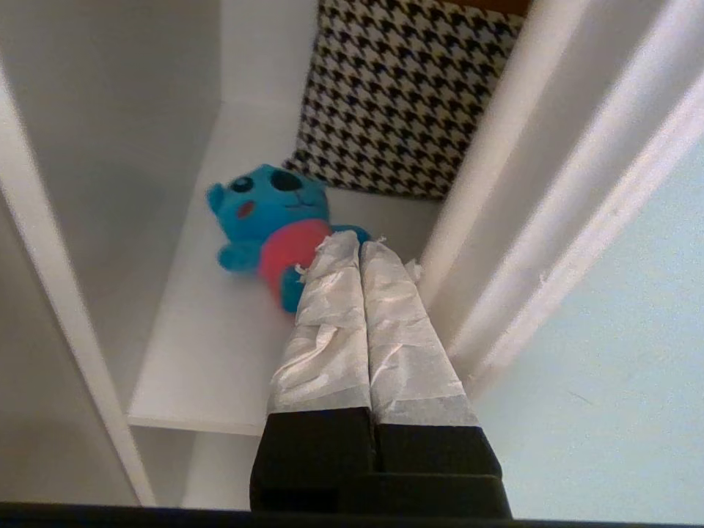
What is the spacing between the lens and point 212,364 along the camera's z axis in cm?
39.9

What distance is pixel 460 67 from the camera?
50.4cm

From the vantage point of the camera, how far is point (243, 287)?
470 millimetres

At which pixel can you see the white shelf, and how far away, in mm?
(206, 352), 407 mm

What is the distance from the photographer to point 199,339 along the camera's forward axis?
41.5 centimetres

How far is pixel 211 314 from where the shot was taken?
437 millimetres

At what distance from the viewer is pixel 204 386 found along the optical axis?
1.255ft

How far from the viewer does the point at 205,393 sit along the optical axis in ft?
1.245

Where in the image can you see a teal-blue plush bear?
(272,221)

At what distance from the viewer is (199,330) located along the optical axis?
42.1 centimetres
